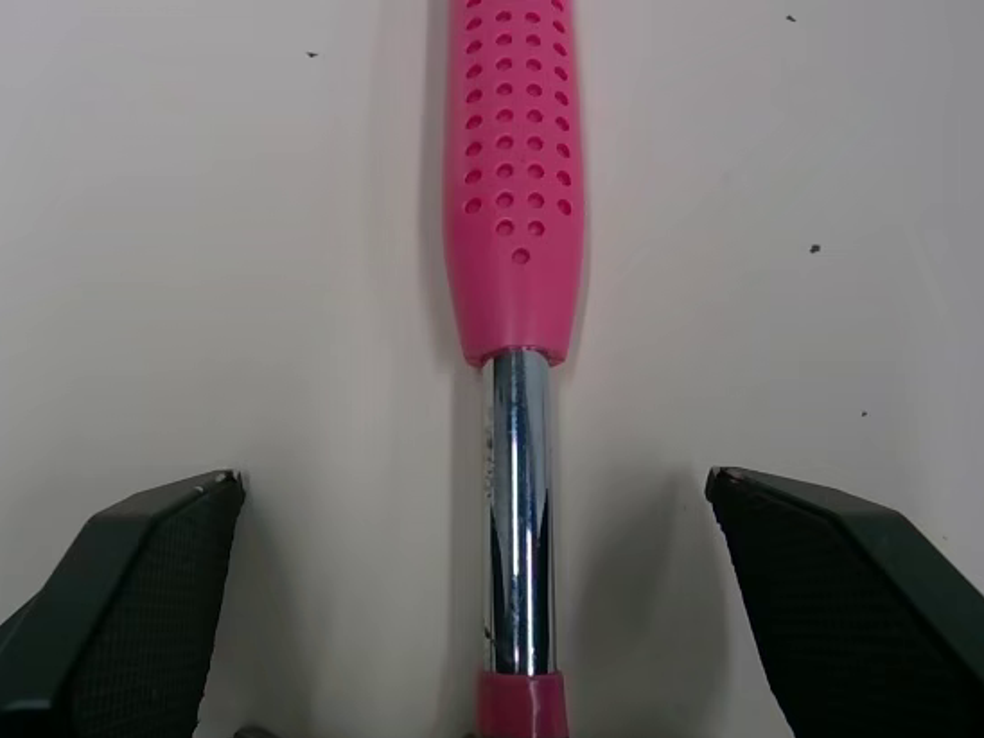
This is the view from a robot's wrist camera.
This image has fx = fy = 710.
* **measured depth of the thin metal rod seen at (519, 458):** 0.093 metres.
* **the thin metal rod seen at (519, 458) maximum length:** 0.043 metres.
